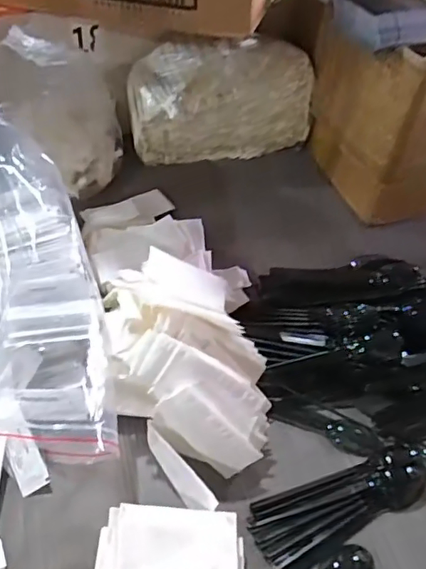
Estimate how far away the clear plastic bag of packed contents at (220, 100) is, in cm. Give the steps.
Endpoints: (128, 105), (312, 93)
Physical size ≈ 27.0 cm
Apparent size = √((312 - 128)² + (105 - 93)²) = 184 px
Focal length ≈ 550 px
Distance = focal length × physical size / apparent size = 550 × 27.0 / 184 = 80.7 cm
